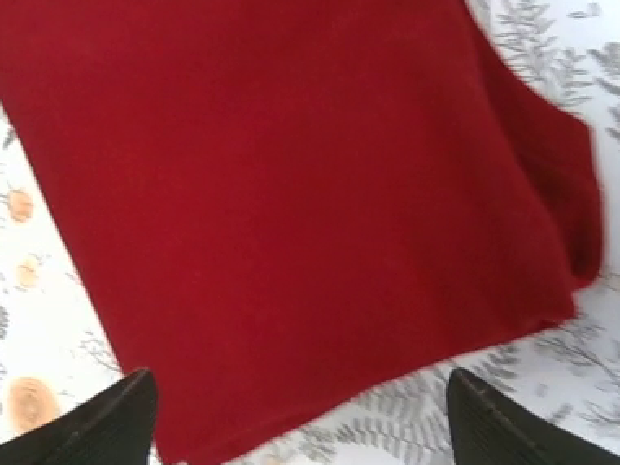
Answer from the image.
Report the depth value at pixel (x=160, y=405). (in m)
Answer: about 0.296 metres
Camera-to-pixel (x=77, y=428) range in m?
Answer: about 0.102 metres
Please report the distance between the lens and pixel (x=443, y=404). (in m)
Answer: about 0.262 metres
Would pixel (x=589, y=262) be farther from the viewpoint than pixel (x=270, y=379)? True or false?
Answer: false
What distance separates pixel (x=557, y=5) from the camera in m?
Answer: about 0.245 metres
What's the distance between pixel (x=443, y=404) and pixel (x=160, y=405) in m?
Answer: about 0.132 metres
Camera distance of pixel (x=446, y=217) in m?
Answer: about 0.250 metres
